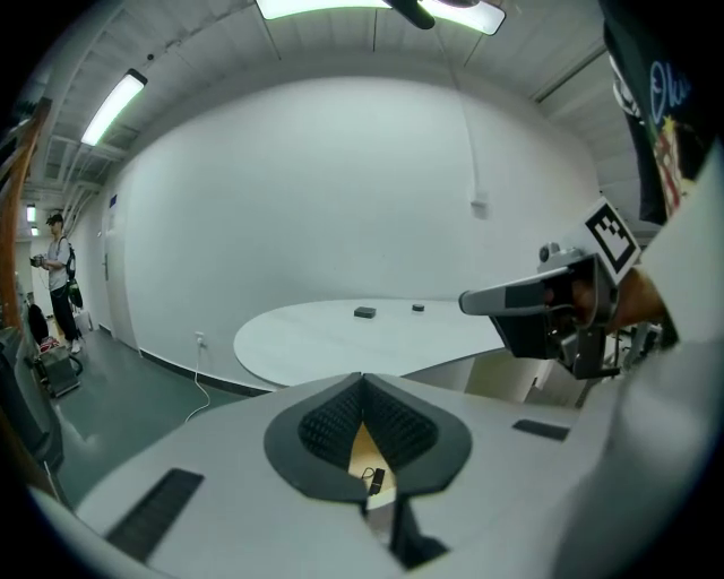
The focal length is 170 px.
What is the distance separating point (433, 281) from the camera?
0.855m

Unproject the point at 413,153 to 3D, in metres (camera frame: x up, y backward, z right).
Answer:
(0.728, -0.754, 0.276)

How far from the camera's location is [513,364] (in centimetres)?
46.2

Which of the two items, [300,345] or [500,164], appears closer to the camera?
[300,345]

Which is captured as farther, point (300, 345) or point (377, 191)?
point (377, 191)

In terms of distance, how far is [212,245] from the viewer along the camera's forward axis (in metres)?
0.835

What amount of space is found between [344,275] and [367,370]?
0.613 m

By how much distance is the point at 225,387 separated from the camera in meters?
0.957

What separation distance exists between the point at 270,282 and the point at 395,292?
669mm

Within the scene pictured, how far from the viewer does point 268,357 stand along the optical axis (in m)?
0.303

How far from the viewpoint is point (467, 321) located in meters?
0.547

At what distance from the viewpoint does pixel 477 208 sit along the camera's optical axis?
2.611ft

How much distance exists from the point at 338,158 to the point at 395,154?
11.77 inches

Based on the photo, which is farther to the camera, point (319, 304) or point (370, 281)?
point (370, 281)

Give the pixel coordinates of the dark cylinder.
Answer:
[378, 477]

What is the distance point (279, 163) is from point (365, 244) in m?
0.671

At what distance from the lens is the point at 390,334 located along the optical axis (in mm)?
450

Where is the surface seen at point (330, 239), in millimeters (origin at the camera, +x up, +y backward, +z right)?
(249, -830, -155)
